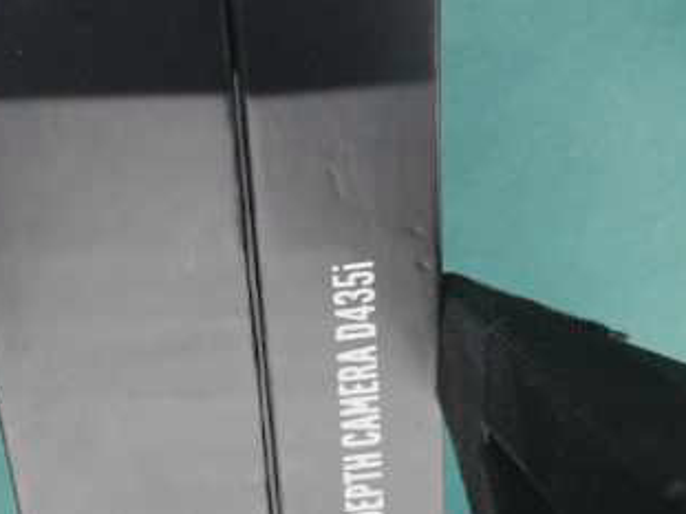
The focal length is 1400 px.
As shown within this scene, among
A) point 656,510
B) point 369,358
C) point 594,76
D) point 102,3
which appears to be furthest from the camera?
point 594,76

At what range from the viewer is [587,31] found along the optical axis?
27.3 cm

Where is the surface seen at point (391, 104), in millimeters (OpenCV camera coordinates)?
(5, -16, 145)

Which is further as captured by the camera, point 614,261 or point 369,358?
point 614,261

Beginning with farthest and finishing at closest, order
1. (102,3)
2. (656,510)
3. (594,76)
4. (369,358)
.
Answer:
(594,76) > (369,358) > (102,3) > (656,510)

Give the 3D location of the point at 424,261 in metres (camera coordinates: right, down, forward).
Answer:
(0.009, 0.000, 0.153)

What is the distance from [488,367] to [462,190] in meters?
0.148

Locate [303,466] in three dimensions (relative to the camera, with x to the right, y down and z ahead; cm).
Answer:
(-0.5, 2.4, 16.2)

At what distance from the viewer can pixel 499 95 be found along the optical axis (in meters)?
0.276

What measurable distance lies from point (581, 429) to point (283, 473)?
0.057m

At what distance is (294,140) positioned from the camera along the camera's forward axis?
5.71 inches

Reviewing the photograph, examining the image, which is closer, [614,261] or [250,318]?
[250,318]

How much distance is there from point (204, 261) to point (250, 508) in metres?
0.032

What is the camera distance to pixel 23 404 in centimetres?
15.5

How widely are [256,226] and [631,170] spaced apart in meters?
0.159

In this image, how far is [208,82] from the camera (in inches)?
5.55

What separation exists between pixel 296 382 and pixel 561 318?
3.2 cm

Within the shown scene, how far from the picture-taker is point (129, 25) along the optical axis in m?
0.137

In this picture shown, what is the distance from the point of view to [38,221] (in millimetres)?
146

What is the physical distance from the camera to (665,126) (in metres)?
0.288

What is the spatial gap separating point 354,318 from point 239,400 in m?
0.016

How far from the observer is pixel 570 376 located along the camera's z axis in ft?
0.396

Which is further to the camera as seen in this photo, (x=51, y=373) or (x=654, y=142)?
(x=654, y=142)
